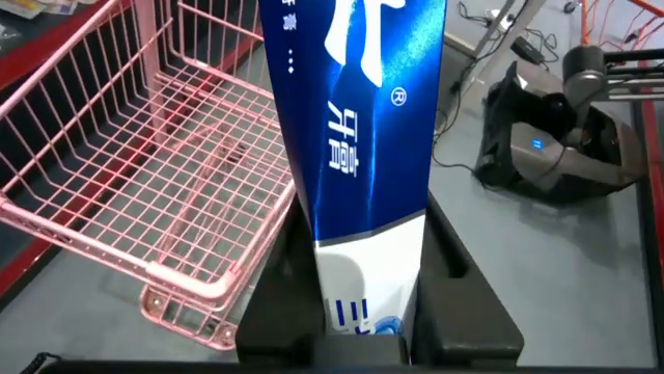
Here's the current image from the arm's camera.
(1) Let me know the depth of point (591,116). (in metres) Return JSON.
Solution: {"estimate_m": 1.413}
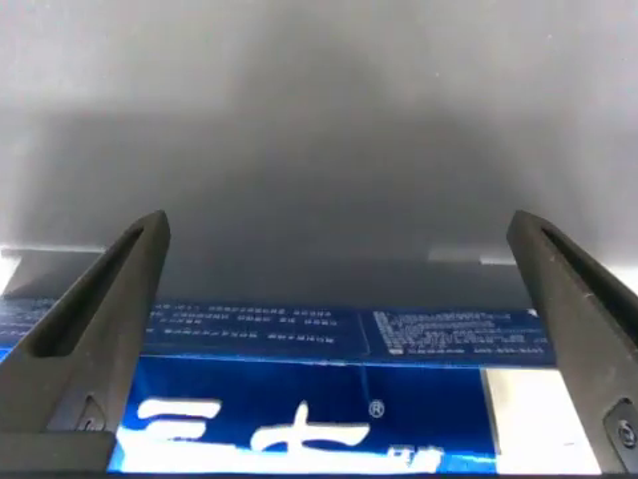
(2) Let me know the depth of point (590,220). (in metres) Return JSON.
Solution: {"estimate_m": 0.162}
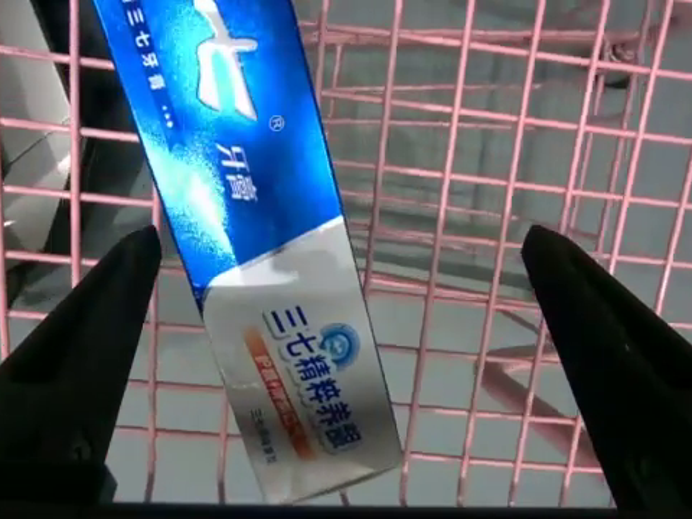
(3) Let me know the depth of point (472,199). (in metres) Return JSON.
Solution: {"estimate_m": 0.797}
